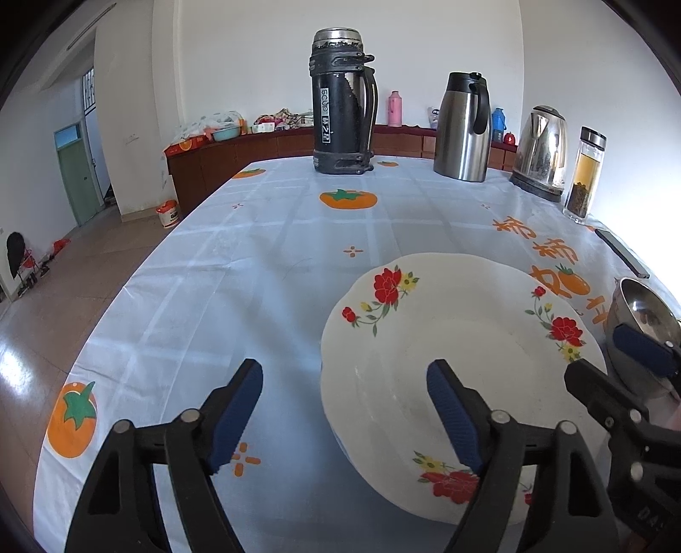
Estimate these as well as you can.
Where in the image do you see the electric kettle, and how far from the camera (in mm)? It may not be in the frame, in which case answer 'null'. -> <542, 152>, 440 mm
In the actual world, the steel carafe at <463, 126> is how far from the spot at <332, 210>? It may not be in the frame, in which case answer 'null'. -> 369 mm
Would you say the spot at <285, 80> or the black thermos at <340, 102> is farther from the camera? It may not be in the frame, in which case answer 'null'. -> The spot at <285, 80>
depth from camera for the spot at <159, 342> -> 178 mm
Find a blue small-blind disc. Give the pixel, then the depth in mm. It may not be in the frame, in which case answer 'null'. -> null
